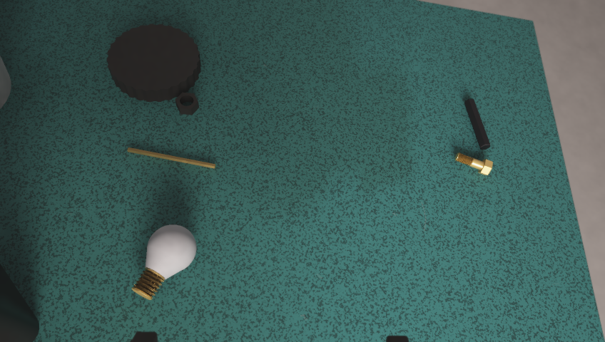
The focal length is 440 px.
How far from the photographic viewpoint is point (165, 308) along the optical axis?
8.96 inches

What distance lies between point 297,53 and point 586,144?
4.211 feet

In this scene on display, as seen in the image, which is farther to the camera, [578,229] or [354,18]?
[354,18]

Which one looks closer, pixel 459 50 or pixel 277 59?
pixel 277 59

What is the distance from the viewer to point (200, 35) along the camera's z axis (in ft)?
1.056

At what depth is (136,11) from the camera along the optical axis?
0.326 metres

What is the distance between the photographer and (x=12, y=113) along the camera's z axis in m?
0.272

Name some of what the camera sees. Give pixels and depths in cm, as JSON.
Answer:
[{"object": "bulb", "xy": [165, 258], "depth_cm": 21.8}, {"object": "bolt", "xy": [475, 163], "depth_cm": 28.8}, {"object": "nut", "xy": [185, 99], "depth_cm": 28.9}, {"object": "cap", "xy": [154, 63], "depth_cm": 29.0}]

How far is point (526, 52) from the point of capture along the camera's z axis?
1.170 ft

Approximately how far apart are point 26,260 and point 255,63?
0.615ft

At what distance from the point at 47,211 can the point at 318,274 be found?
0.510 feet

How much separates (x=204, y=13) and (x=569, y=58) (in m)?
1.514

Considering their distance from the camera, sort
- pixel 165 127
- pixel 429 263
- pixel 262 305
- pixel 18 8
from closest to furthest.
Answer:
pixel 262 305 < pixel 429 263 < pixel 165 127 < pixel 18 8

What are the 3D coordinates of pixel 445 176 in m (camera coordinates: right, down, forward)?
(0.094, 0.004, 0.289)

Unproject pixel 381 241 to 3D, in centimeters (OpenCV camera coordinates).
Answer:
(4.7, 4.2, 26.1)

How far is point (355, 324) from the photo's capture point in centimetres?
23.5

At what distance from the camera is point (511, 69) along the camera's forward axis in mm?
345

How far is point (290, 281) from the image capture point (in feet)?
0.795
